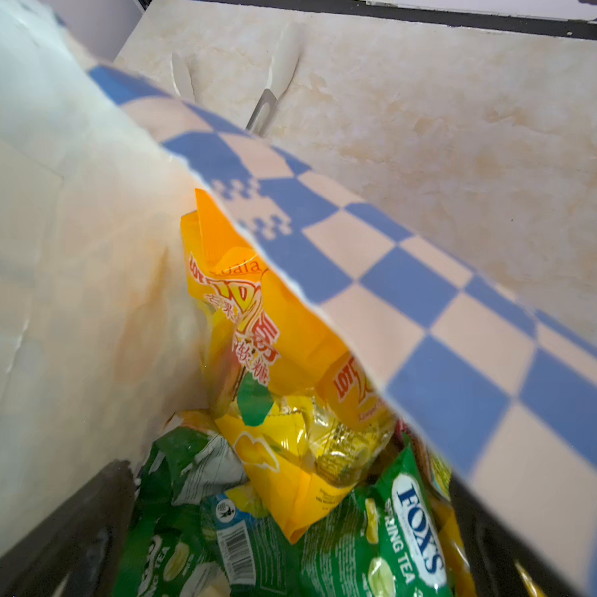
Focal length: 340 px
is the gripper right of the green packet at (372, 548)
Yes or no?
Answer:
no
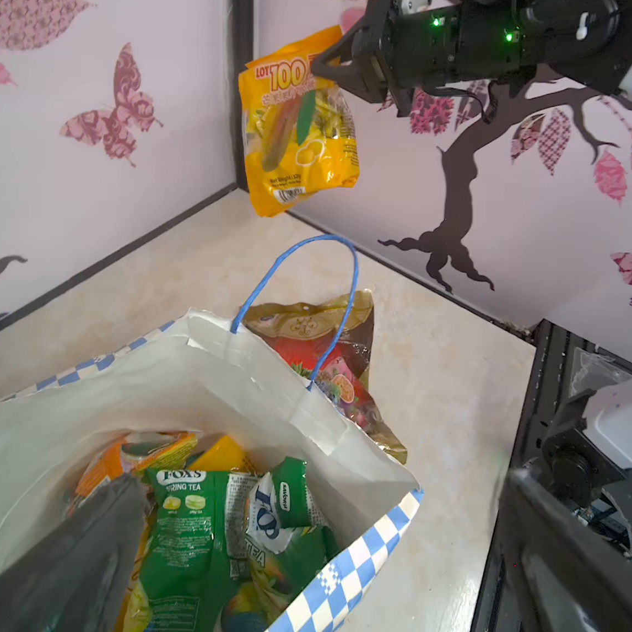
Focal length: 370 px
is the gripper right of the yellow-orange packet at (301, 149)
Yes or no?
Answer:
yes
